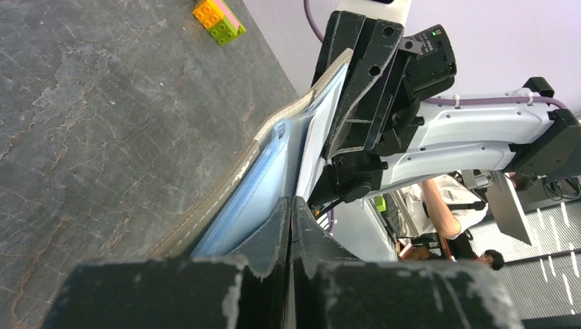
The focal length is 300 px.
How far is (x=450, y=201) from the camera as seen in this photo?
4.821ft

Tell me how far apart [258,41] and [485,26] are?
467 millimetres

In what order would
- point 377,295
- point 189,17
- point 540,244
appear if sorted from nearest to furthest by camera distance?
point 377,295, point 189,17, point 540,244

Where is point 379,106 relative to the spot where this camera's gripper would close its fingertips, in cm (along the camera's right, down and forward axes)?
(7.3, -6.8, 10.0)

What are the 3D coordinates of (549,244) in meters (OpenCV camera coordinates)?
(3.435, 1.065, 3.958)

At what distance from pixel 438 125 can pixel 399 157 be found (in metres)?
0.080

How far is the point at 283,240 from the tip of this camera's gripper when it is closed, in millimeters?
59

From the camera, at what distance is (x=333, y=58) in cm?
23.3

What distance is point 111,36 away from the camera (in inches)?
11.42

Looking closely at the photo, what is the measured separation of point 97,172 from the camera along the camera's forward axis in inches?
9.11

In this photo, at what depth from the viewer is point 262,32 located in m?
0.679

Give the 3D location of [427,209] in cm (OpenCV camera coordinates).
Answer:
(62.4, 20.8, 139.7)

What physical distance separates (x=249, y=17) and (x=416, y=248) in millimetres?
3594

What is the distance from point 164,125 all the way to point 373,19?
225 mm

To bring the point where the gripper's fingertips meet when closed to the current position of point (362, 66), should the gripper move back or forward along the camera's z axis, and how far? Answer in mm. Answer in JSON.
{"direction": "forward", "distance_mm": 71}

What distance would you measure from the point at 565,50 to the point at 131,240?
0.829 meters

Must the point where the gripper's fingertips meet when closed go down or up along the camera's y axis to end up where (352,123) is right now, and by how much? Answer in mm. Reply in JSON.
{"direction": "up", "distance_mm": 54}

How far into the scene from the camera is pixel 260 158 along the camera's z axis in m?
0.111

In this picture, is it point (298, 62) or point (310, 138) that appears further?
point (298, 62)

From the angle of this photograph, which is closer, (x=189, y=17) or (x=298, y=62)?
(x=189, y=17)

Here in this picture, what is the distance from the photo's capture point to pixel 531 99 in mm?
386

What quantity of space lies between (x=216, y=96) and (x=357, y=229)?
487 mm

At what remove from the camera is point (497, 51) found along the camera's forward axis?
2.044 ft

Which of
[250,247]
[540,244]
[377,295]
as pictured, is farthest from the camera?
[540,244]

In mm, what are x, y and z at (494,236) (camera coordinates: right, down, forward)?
(2693, 965, 3971)

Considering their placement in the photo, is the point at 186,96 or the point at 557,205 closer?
the point at 186,96

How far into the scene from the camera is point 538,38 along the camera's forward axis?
1.954ft
